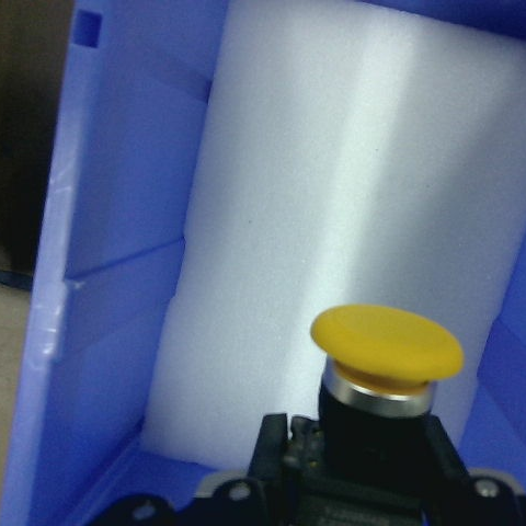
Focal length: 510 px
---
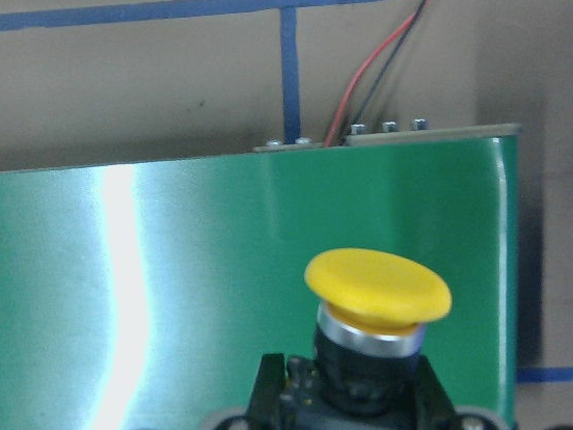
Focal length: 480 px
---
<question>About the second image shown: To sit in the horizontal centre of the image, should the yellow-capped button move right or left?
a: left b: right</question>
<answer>a</answer>
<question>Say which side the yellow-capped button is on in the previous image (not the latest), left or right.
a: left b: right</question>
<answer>b</answer>
